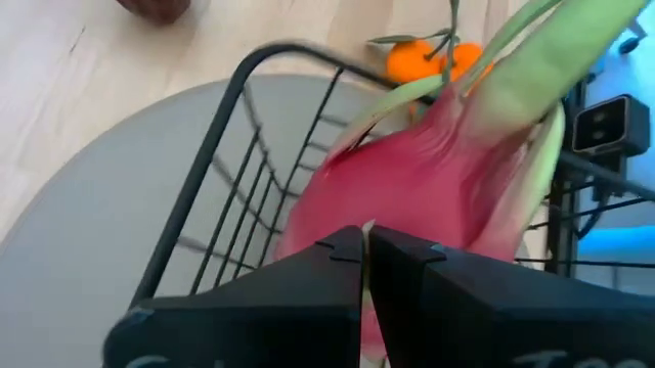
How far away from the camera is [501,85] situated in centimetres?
10.8

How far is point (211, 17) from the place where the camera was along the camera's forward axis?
0.255m

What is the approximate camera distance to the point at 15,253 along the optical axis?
0.618 ft

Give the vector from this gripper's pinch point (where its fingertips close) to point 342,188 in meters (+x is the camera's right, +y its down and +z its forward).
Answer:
(-0.005, -0.019, 0.020)

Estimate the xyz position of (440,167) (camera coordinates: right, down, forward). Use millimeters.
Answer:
(40, -7, 119)

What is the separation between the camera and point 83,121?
21.5cm

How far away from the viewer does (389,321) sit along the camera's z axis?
0.074m

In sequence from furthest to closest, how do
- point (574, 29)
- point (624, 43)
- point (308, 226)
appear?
point (624, 43), point (308, 226), point (574, 29)

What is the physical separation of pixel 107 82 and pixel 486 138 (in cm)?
24.0

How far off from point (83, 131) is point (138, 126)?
33 mm

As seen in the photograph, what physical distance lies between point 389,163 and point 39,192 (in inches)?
8.35

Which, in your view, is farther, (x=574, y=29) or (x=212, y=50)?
(x=212, y=50)

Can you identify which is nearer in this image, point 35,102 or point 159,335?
point 159,335

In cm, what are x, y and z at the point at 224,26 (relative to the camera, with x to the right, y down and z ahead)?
(-8.2, -12.6, 25.6)

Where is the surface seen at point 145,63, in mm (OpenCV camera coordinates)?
(-131, -88, 234)

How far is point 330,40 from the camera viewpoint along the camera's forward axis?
0.909 feet

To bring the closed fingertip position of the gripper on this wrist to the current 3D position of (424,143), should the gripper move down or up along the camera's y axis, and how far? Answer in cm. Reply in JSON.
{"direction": "up", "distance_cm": 3.5}

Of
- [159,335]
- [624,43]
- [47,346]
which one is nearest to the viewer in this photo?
[159,335]

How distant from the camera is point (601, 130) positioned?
28.2cm

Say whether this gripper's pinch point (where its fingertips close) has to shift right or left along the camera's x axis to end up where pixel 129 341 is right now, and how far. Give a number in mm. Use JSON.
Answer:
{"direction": "left", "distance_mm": 32}

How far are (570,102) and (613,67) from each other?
7.049 ft

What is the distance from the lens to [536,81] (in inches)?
4.12

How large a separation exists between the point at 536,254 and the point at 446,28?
222 millimetres

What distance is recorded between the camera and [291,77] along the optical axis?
0.853ft

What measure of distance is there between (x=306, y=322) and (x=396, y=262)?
44 mm

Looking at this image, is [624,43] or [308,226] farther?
[624,43]

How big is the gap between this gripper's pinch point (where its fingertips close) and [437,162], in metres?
0.041
